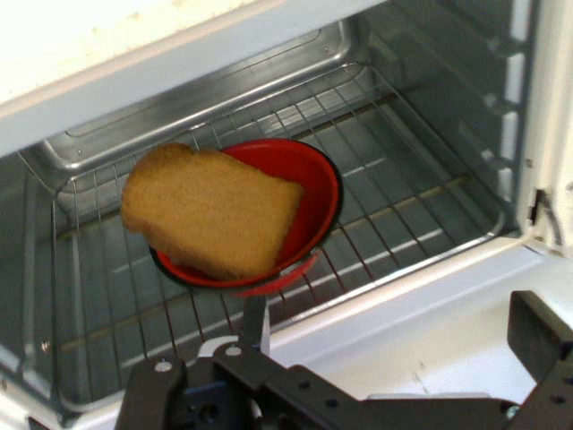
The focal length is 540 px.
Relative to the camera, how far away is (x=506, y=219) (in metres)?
0.426

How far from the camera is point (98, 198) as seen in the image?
58.9 cm

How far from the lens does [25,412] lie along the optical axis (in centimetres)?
37.5

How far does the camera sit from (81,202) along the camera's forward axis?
0.593 meters

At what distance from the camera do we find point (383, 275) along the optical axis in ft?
1.486

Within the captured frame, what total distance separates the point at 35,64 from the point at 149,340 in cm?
27.5

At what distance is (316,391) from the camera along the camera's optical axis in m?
0.106

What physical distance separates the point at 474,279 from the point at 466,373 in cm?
7.1

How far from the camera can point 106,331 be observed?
0.468 m

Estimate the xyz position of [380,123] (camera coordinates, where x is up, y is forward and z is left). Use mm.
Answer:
(97, 573, -99)

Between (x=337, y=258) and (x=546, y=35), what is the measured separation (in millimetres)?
238

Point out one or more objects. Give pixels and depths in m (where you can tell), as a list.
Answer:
- bread slice [210, 210]: 0.421 m
- wire rack [403, 206]
- red bowl [315, 192]: 0.436 m

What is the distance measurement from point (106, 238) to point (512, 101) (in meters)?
0.392

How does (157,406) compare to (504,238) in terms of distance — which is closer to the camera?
(157,406)

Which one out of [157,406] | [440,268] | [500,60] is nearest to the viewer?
[157,406]

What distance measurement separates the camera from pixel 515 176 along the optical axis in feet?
1.283

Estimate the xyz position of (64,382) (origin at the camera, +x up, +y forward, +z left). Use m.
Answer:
(-0.131, 0.426, 0.173)

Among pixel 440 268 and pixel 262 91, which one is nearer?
pixel 440 268
